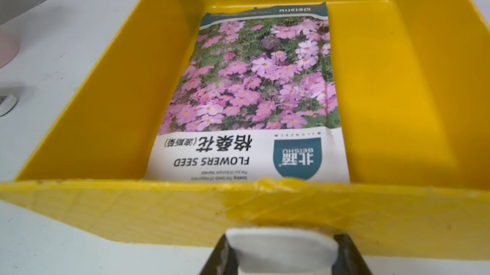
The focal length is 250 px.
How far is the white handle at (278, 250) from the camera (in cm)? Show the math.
Physical size ≈ 3.5 cm
Edge pixels: (233, 250), (337, 250)
Size in the image = 337 − 233 = 104 px
Distance = focal length × physical size / size in the image = 250 × 3.5 / 104 = 8.4 cm
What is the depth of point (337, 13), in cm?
22.2
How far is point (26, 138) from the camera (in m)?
0.267
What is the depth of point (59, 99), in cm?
30.3
